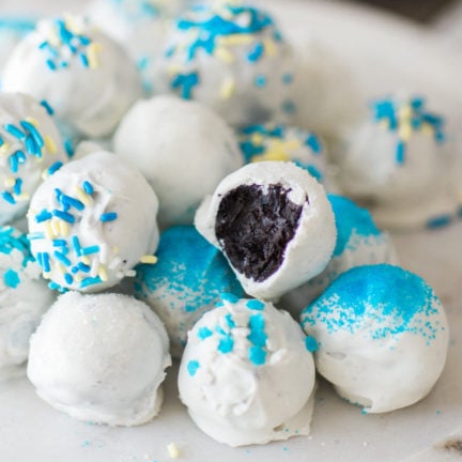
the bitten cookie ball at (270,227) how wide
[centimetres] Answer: My estimate is 3.2 centimeters.
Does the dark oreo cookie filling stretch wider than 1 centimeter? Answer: Yes.
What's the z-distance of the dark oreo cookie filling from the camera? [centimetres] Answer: 46.4 centimeters or so.
